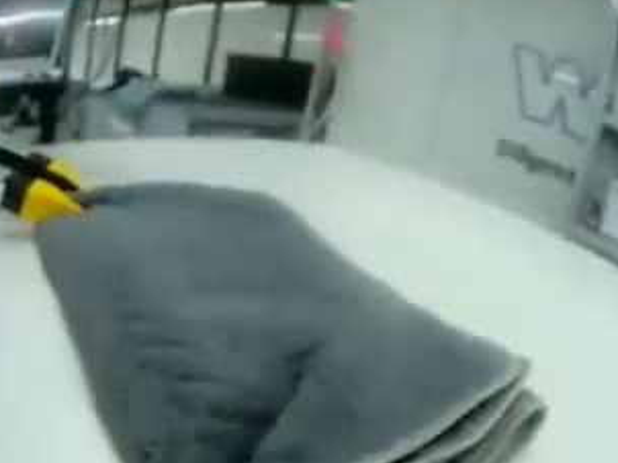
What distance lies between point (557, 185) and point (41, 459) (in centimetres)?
288.1

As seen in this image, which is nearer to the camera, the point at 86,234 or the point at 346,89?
the point at 86,234

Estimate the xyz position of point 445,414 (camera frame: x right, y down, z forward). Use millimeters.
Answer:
(52, 64, 143)

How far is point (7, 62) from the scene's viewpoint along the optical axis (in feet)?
2.078

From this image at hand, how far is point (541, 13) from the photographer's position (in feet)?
7.492

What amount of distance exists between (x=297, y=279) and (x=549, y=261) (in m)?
0.587

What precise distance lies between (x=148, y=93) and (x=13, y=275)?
242.6cm

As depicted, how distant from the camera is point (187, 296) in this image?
0.719ft

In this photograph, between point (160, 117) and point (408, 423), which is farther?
point (160, 117)

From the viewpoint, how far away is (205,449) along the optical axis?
125 mm

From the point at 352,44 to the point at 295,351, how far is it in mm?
3325

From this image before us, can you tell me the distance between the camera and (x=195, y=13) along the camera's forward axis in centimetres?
440.9

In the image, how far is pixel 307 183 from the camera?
0.690 meters

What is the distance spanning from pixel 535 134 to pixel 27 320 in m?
2.862

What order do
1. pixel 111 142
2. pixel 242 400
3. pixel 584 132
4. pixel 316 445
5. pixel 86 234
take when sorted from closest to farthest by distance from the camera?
pixel 316 445 < pixel 242 400 < pixel 86 234 < pixel 111 142 < pixel 584 132

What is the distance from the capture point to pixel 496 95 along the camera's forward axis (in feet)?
8.441

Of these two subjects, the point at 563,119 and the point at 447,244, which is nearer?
the point at 447,244

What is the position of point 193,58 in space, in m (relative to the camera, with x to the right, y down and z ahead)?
(-1.207, -2.007, 4.505)

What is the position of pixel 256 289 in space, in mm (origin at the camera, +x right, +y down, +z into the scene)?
(-29, 33, 241)

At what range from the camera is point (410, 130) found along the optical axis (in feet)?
9.826

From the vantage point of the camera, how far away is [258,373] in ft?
0.532

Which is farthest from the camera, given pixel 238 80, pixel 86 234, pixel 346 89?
pixel 238 80

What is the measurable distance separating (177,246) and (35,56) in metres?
0.584
